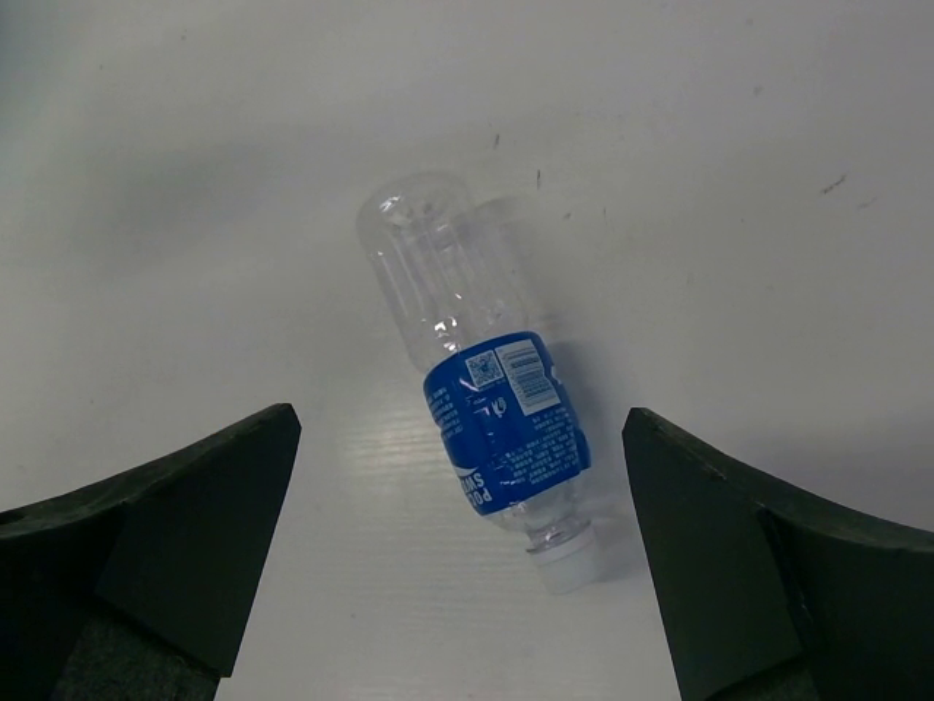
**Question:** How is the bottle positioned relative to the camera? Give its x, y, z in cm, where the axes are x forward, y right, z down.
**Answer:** (24.7, 0.9, 2.7)

